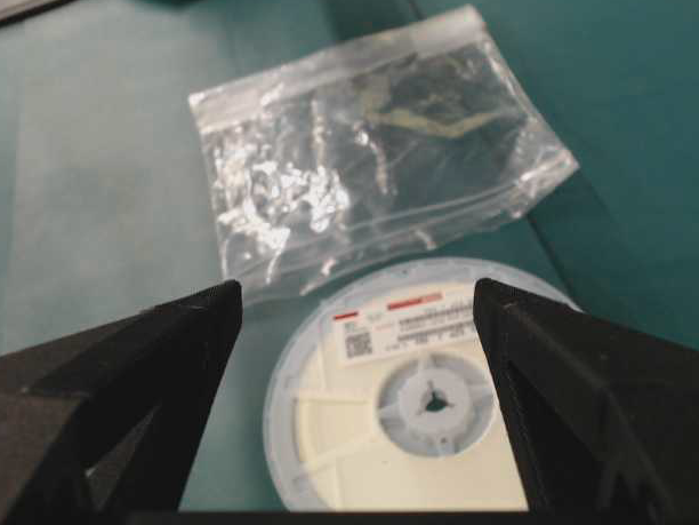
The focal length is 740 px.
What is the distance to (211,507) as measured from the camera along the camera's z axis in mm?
372

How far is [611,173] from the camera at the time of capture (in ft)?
1.467

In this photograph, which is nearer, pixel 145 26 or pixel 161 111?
pixel 161 111

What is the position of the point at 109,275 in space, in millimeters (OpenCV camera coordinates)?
(-156, 8, 481)

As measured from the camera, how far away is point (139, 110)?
0.582 meters

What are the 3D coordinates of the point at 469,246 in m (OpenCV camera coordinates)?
(0.071, -0.009, 0.438)

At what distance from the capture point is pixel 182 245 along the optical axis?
48.4 centimetres

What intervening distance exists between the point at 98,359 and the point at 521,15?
0.516 m

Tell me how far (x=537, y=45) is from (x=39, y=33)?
45.1 centimetres

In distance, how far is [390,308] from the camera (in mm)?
412

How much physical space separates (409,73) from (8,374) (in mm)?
466

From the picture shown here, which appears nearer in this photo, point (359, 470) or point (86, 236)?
point (359, 470)

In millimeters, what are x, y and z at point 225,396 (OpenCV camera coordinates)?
(-68, 74, 409)

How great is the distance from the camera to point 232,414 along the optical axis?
402 millimetres

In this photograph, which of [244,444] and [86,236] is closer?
[244,444]

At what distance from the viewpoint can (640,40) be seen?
20.13 inches

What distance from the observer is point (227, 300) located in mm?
151

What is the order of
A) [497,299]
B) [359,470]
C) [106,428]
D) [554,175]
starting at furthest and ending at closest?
[554,175] > [359,470] > [497,299] > [106,428]

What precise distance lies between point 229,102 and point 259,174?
0.088 m

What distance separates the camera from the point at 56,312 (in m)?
0.472

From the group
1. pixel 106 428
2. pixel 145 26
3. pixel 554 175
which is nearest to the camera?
pixel 106 428

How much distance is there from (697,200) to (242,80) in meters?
0.335

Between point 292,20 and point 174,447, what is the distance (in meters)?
0.537
